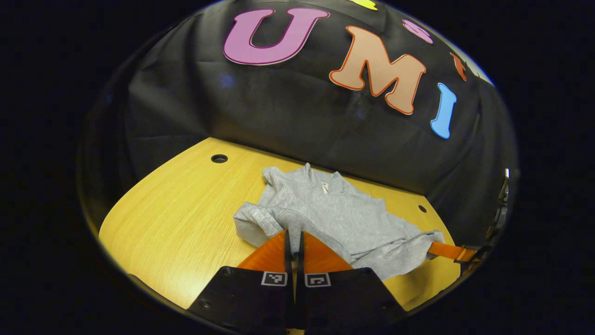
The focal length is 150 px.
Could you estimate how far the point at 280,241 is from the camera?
11.2 centimetres

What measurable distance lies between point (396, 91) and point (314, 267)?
1.727 ft

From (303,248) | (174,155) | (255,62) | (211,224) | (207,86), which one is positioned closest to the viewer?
(303,248)

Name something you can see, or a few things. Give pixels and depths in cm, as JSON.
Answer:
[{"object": "table", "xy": [176, 218], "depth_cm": 19.1}, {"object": "black cloth wall", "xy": [288, 107], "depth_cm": 39.8}]

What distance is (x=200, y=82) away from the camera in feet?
1.096

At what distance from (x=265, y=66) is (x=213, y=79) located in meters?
0.178

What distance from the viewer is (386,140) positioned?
0.420 metres

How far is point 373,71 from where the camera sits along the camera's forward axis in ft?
0.993

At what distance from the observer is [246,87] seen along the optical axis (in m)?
0.363

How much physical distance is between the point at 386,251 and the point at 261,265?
0.275 m

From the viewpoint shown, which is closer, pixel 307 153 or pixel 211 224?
pixel 211 224

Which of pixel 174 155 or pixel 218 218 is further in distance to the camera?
pixel 174 155

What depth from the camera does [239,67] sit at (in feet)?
1.044

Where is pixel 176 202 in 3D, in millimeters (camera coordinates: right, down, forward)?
(-243, 73, 220)

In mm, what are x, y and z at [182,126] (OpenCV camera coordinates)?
(-417, -184, 402)

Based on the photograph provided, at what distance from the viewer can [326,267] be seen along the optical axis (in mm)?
77

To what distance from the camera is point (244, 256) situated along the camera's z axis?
0.185m

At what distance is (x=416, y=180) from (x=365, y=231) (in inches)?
17.44
